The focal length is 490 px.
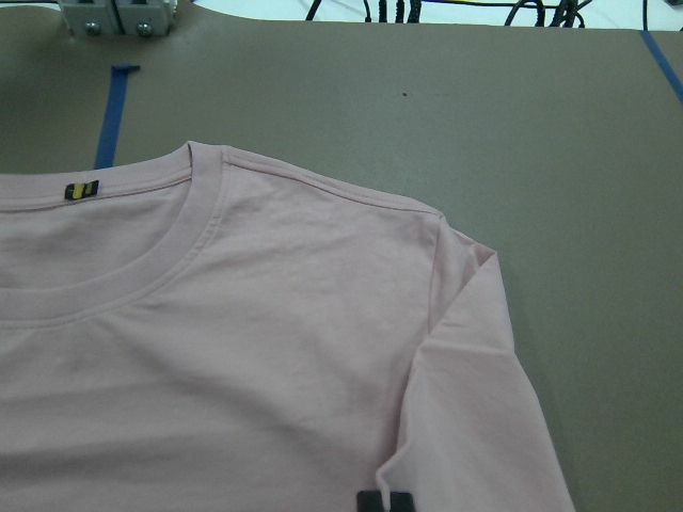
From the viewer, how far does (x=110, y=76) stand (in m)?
0.318

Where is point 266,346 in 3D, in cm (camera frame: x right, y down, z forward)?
(-3.7, 4.4, 23.7)

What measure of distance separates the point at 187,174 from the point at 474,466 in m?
0.214

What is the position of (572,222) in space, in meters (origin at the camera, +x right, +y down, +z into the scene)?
(0.139, -0.019, 0.298)

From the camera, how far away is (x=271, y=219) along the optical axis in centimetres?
27.6

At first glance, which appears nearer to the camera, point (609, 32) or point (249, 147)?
point (249, 147)

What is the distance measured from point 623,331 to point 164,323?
23.7 centimetres

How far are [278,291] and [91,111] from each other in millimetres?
168

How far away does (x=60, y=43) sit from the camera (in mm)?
329

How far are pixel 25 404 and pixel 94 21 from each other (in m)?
0.242

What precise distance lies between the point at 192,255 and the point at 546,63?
0.980ft

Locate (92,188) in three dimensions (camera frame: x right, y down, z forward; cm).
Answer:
(-13.8, -3.6, 27.1)

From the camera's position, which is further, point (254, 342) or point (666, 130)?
point (666, 130)

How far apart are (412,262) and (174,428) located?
0.143m

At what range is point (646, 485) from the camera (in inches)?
8.78

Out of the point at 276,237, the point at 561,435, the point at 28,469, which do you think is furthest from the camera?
the point at 276,237

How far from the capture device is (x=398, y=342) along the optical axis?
24.6 cm

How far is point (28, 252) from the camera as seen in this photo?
0.817 feet

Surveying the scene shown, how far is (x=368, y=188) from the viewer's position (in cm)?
29.4

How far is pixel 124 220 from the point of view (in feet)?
0.866

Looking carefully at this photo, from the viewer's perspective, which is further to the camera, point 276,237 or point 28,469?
point 276,237

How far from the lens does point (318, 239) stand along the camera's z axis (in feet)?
0.892

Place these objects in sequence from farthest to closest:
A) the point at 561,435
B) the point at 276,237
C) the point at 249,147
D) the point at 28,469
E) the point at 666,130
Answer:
the point at 666,130, the point at 249,147, the point at 276,237, the point at 561,435, the point at 28,469
